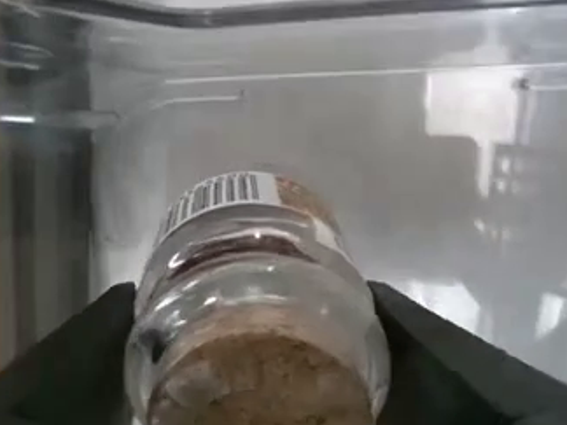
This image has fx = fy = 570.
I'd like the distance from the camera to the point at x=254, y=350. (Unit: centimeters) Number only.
6.9
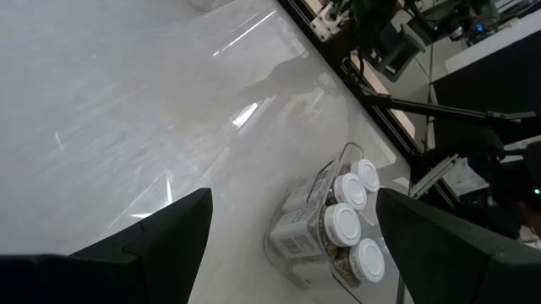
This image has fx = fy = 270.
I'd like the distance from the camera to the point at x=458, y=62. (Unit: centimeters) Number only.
404.9
